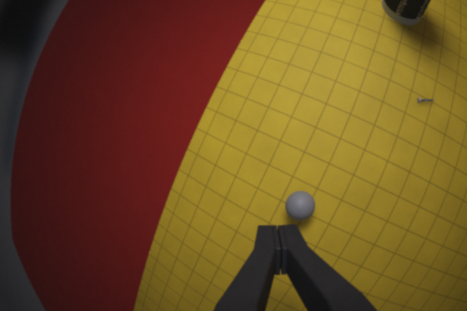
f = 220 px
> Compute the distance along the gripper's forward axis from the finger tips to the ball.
9.8 centimeters in the pointing direction.
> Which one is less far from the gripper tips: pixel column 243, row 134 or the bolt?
That's pixel column 243, row 134.
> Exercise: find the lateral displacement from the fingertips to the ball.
Around 3.3 centimeters to the right.
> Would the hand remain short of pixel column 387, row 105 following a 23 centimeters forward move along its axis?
No.
